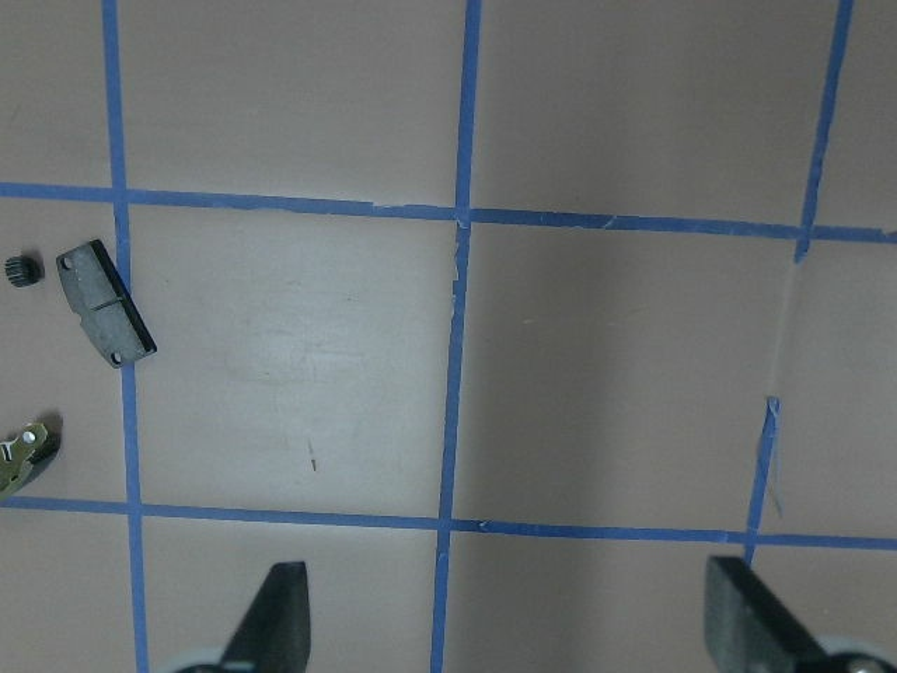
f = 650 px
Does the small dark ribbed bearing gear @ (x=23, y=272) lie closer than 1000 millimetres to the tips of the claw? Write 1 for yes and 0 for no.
1
